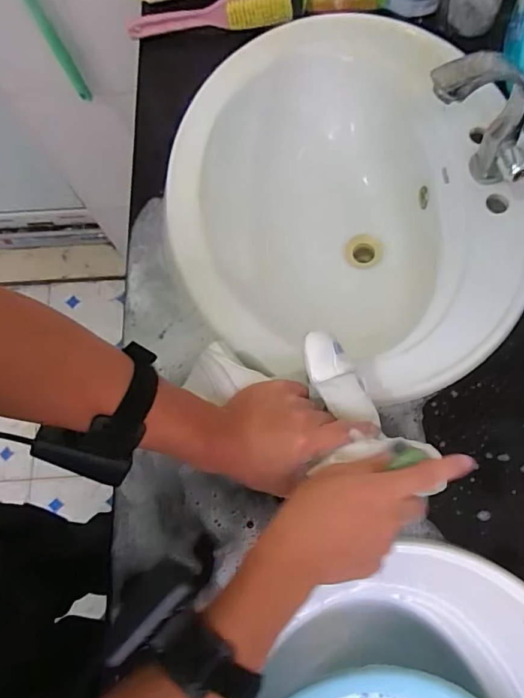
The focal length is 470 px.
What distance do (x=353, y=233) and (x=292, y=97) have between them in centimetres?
19.3

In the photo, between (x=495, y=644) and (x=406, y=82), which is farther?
(x=406, y=82)

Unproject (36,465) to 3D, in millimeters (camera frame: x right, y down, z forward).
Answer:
(-601, 342, 1387)

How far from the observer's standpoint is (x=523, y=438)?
0.465m

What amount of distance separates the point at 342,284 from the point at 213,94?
297mm

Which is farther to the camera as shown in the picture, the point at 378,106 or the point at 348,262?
the point at 348,262

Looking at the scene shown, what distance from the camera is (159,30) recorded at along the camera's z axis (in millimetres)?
757

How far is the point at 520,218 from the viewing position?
0.552 metres

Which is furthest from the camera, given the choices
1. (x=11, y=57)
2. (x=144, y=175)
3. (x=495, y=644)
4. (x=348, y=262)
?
(x=11, y=57)

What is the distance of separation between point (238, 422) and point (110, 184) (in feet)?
3.484

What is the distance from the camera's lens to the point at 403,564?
424mm

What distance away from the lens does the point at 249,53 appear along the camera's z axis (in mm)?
716

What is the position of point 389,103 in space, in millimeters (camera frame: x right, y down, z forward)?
(178, -316, 661)

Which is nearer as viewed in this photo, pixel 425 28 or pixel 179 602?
pixel 179 602

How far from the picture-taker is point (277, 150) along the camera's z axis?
0.705 meters

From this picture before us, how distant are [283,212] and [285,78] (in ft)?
0.546

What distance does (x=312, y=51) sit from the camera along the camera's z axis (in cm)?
70.6

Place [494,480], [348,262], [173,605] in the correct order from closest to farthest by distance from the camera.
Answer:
[173,605]
[494,480]
[348,262]

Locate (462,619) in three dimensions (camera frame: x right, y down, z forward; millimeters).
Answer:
(197, 266, 404)

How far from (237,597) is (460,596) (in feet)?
0.812

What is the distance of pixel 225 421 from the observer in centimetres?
38.9

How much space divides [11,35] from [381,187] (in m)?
0.761

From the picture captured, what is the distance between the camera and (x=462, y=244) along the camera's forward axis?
584 mm
